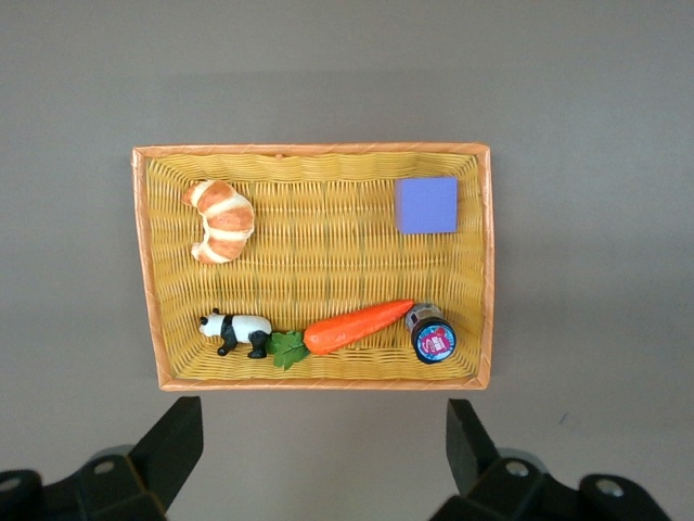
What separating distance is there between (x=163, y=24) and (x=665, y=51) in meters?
0.601

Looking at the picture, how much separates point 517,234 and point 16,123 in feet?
2.092

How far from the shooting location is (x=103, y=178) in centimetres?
52.2

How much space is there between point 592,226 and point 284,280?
1.305 feet

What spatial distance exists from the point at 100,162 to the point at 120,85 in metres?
0.097

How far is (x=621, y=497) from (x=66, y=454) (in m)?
0.698

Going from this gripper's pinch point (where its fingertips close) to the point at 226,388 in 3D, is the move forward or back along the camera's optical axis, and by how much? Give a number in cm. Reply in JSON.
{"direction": "forward", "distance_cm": 32.9}

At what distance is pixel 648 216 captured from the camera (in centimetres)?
52.9

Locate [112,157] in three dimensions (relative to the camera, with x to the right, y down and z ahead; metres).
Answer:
(-0.296, -0.133, 0.519)

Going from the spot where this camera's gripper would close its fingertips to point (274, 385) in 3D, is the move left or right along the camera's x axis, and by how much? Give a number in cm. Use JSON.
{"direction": "left", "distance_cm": 7.8}

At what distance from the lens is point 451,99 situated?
0.508m

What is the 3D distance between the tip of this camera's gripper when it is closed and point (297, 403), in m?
0.426

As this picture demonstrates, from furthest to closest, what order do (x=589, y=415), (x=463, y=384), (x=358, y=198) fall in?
(x=589, y=415)
(x=358, y=198)
(x=463, y=384)

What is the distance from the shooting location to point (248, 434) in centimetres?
57.5

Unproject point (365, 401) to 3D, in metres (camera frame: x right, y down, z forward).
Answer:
(0.021, 0.183, 0.567)

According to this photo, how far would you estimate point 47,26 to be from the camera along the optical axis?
49.6 cm

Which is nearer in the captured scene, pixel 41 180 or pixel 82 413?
pixel 41 180

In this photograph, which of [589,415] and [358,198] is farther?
[589,415]

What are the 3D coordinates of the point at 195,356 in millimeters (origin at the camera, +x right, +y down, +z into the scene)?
(-195, 115, 528)

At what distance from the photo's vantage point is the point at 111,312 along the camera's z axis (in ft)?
1.799

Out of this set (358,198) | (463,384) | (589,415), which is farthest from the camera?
(589,415)

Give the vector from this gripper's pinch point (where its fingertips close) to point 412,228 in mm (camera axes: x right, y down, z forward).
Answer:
(79, -103, 300)

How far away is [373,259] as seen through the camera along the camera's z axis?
53.2 cm

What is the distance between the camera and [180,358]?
51.4cm

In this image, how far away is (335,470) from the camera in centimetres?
58.3

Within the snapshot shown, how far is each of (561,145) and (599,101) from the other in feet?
0.224
